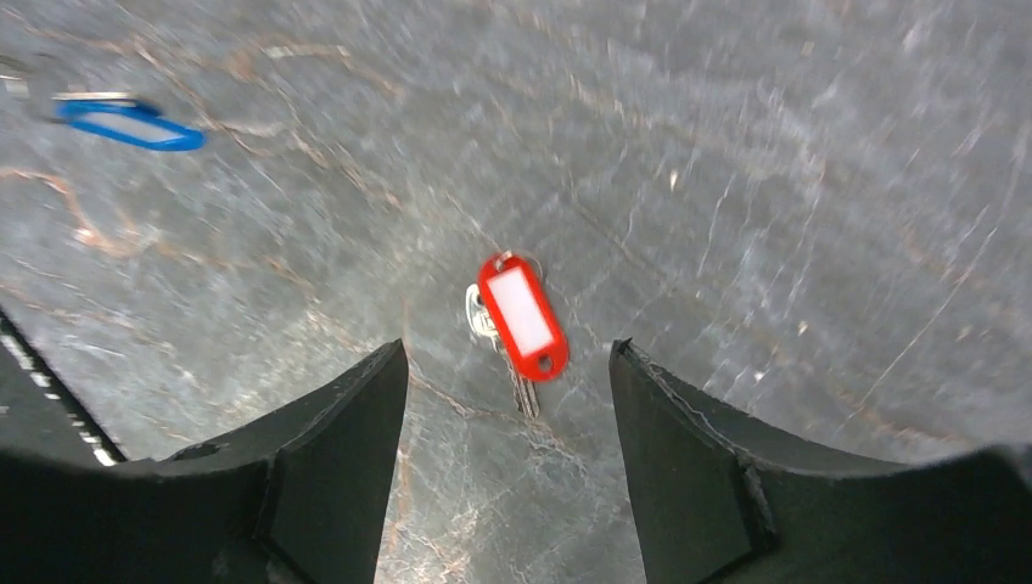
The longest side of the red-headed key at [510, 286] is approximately 5.0 cm.
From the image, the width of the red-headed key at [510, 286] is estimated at 2.0 cm.
